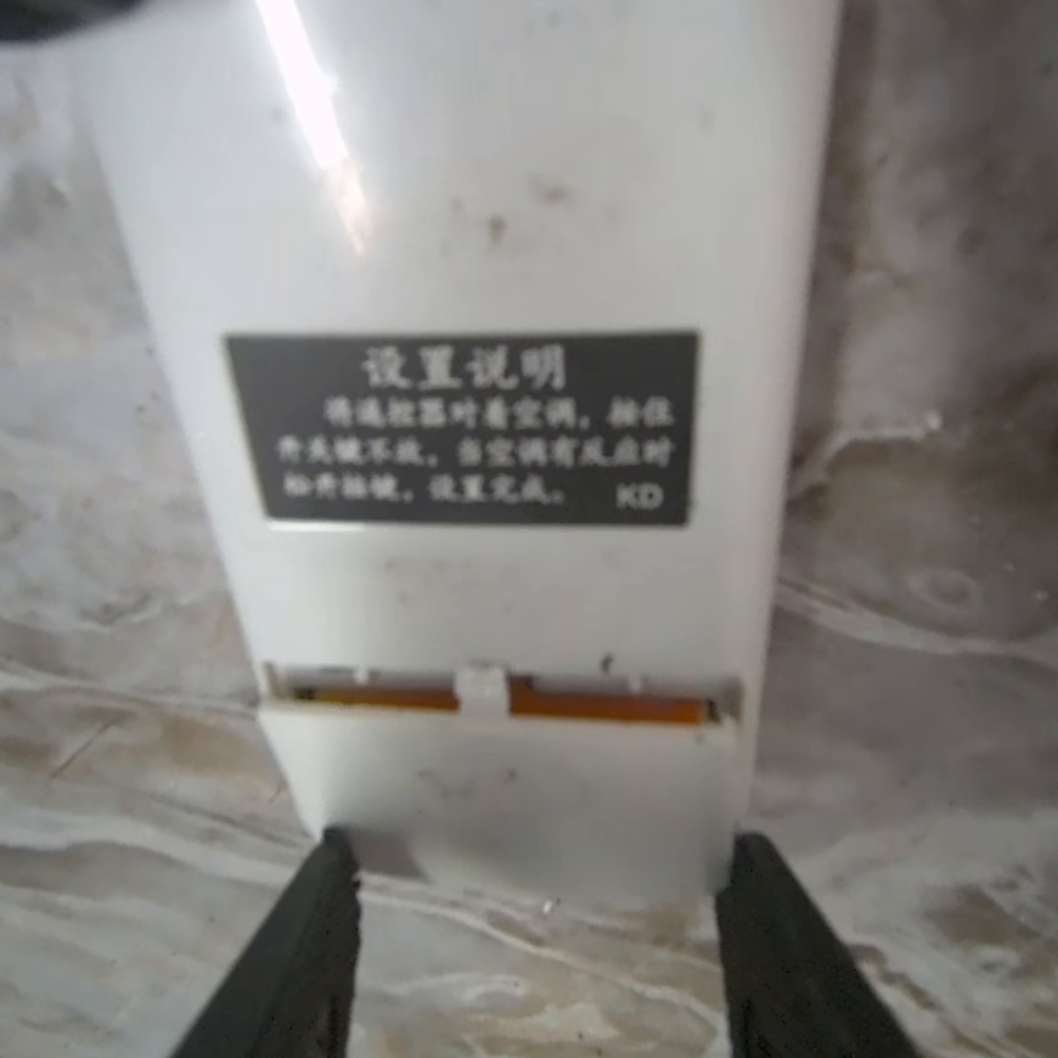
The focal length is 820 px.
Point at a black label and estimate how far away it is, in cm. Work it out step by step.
Position in the image: (417, 427)
Endpoints: (246, 429), (691, 429)
Apparent size = 691 - 246 = 445 px
Physical size ≈ 3.7 cm
Depth = focal length · physical size / apparent size = 820 · 3.7 / 445 = 6.8 cm
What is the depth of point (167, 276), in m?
0.06
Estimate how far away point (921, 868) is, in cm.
11.6
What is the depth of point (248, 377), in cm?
6.6
